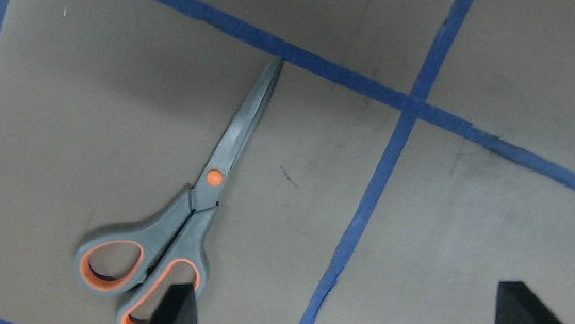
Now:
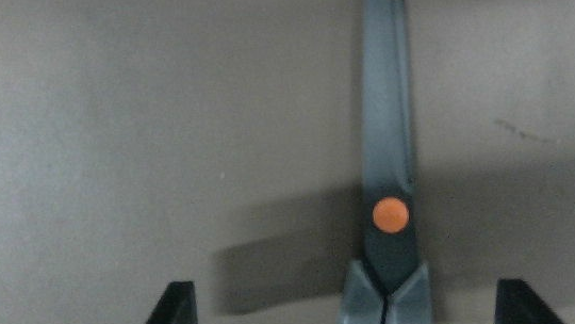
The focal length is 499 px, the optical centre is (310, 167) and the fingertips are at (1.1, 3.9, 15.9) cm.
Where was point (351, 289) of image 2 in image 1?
[179, 199]
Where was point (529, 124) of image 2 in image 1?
[293, 175]
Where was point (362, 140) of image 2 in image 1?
[221, 140]
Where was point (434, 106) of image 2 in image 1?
[259, 145]
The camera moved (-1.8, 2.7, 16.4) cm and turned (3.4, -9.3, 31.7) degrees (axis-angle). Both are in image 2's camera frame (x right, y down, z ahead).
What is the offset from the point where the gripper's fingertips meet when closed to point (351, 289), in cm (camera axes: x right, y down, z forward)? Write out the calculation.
Same point in image 1: (179, 199)
Lens distortion: small
With the camera's turn undone = (179, 199) rotated by (-3.4, 9.3, -31.7) degrees = (301, 268)
Shift in x = 301 - 351 = -50 px
Pixels from centre = 301 - 310 = -9 px
Depth = (focal length * move right - pixels from centre * move ahead) / shift = (499 * (-1.8) - (-9) * 16.4) / (-50) = (-898.2 - (-147.6)) / (-50) = -750.6 / (-50) = 15.0 cm
Right of the camera = (x - centre x) * depth / focal length = (351 - 310) * 15.0 / 499 = 1.2 cm
Down from the camera = (y - centre y) * depth / focal length = (289 - 167) * 15.0 / 499 = 3.7 cm
Offset = (right, down, depth) - fingertips = (1.2, 3.7, 15.0) - (1.1, 3.9, 15.9) = (0.1, -0.2, -0.9) cm
Would closing now pinch that exact spot? yes
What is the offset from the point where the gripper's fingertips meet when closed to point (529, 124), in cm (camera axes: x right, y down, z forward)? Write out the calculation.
Same point in image 1: (293, 175)
Lens distortion: small
With the camera's turn undone = (293, 175) rotated by (-3.4, 9.3, -31.7) degrees = (385, 189)
Shift in x = 385 - 529 = -144 px
Pixels from centre = 385 - 310 = 75 px
Depth = (focal length * move right - pixels from centre * move ahead) / shift = (499 * (-1.8) - 75 * 16.4) / (-144) = (-898.2 - 1230) / (-144) = -2128.2 / (-144) = 14.8 cm
Right of the camera = (x - centre x) * depth / focal length = (529 - 310) * 14.8 / 499 = 6.5 cm
Down from the camera = (y - centre y) * depth / focal length = (124 - 167) * 14.8 / 499 = -1.3 cm
Offset = (right, down, depth) - fingertips = (6.5, -1.3, 14.8) - (1.1, 3.9, 15.9) = (5.4, -5.2, -1.1) cm
Would closing now pinch that exact spot? no
